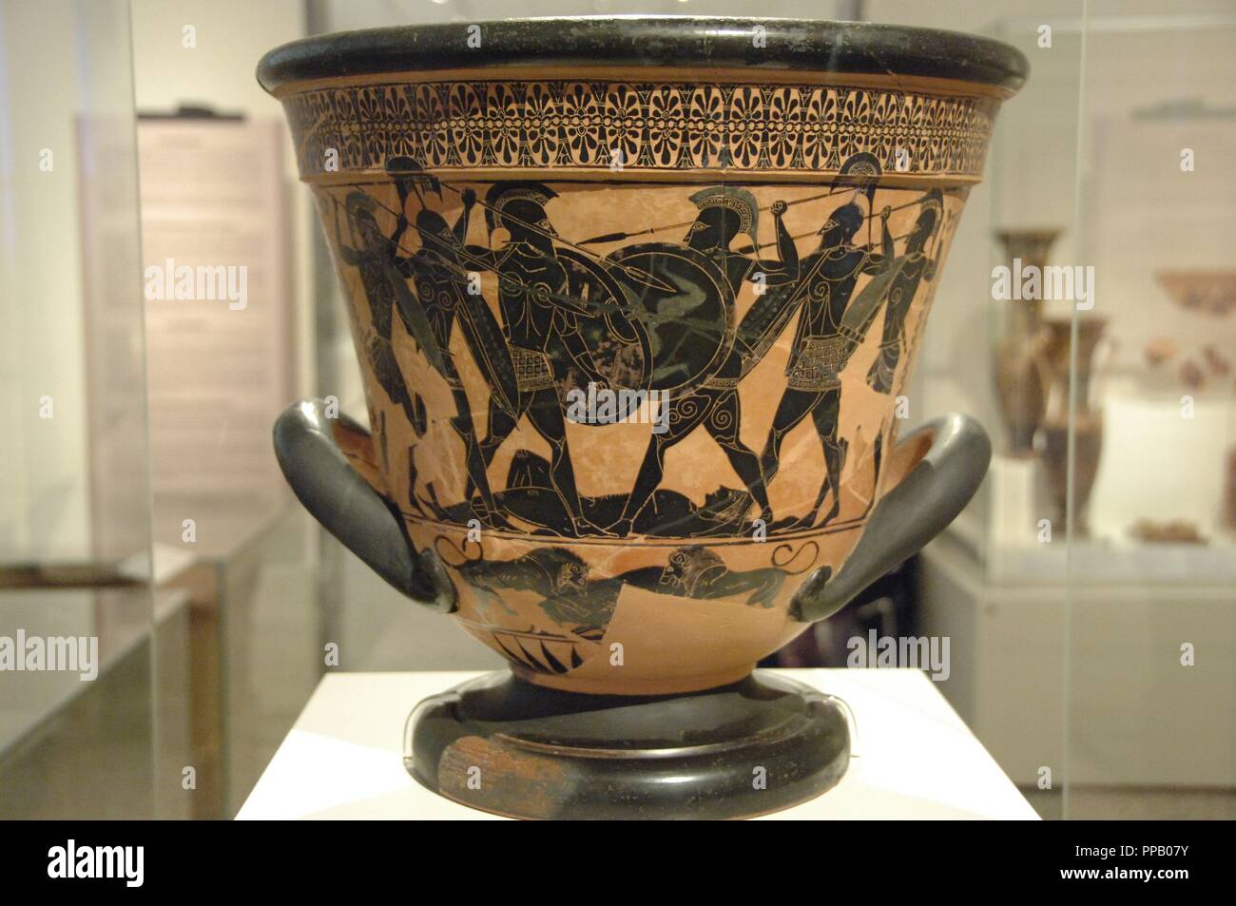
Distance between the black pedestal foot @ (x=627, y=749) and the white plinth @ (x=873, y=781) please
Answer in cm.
about 17.0 centimetres

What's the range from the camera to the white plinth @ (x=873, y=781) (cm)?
about 117.1 centimetres

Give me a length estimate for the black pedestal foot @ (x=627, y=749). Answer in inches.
about 10.4 inches

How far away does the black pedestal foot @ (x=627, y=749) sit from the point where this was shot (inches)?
about 43.4 inches

